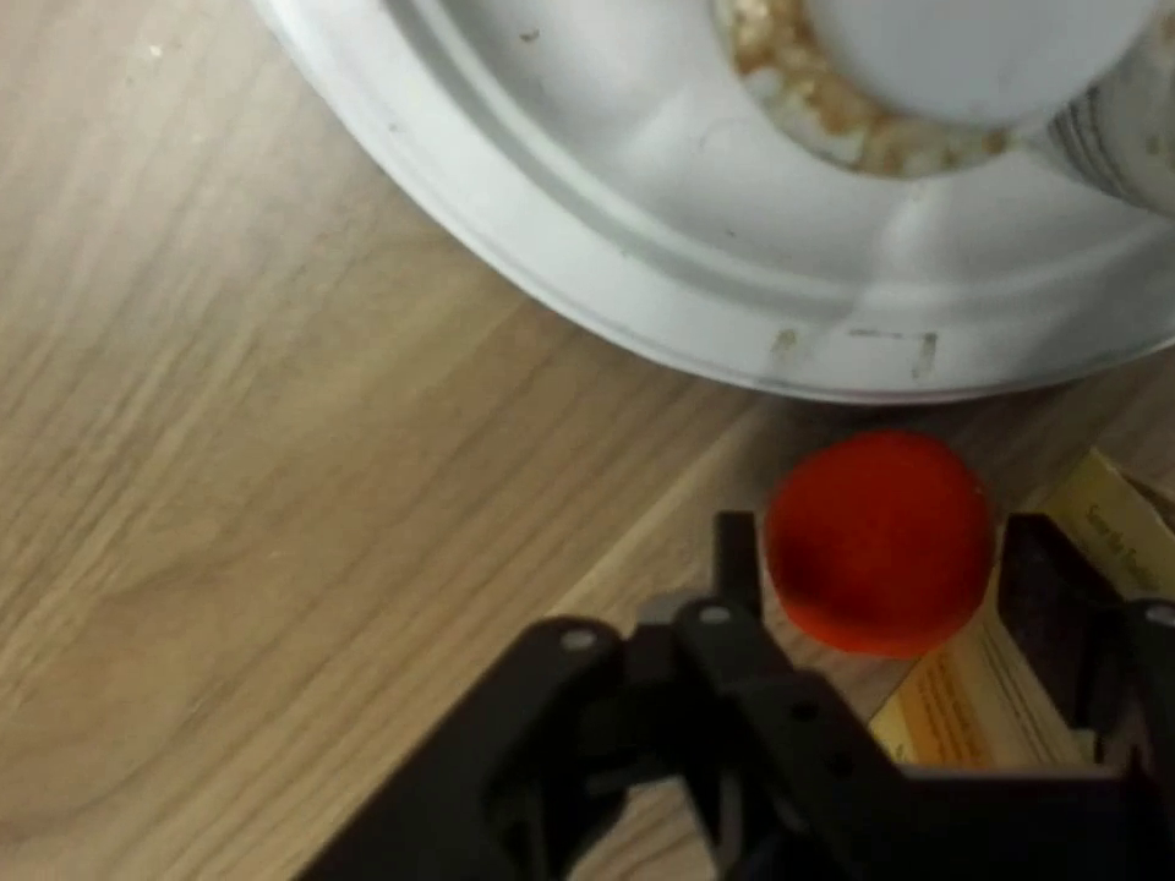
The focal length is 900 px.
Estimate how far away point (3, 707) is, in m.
0.212
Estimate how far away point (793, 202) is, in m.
0.166
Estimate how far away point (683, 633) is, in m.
0.121
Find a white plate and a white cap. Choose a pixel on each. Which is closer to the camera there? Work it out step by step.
White plate: at (798, 279), depth ≈ 16.3 cm
White cap: at (967, 63), depth ≈ 6.8 cm
Depths: 6.8 < 16.3
Closer to the camera: white cap
